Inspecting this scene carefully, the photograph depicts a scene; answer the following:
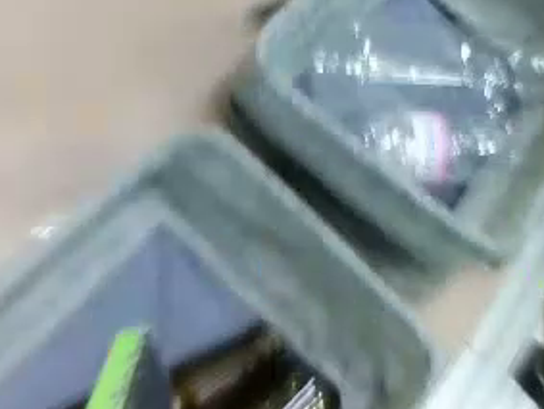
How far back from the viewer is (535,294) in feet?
2.441

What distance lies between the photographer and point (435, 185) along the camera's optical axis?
1.801 feet

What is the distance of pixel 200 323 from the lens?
0.447 meters

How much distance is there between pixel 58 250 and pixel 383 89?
306 mm

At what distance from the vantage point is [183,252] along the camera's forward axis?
456mm

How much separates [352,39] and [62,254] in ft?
0.998

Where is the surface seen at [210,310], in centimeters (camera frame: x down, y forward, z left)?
(6.9, 45.2, 4.0)

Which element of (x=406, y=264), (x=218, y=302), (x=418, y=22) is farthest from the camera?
(x=418, y=22)

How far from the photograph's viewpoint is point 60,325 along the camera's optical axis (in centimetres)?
41.0

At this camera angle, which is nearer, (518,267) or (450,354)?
(450,354)

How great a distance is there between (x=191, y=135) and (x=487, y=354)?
445 mm

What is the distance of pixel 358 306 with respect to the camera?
0.434m

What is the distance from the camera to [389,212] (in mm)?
445

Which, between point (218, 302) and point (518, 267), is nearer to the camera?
point (218, 302)

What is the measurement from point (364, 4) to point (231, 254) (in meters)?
0.262

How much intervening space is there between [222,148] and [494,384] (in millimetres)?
443

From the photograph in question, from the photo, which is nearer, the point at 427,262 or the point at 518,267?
the point at 427,262

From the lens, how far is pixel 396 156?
0.544m

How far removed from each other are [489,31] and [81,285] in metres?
0.437

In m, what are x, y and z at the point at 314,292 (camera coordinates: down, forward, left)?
(0.059, 0.462, -0.028)

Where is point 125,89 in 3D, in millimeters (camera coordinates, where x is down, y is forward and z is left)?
(-81, 485, 105)

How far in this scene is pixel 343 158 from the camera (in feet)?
1.430

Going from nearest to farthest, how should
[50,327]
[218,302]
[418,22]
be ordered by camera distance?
[50,327], [218,302], [418,22]
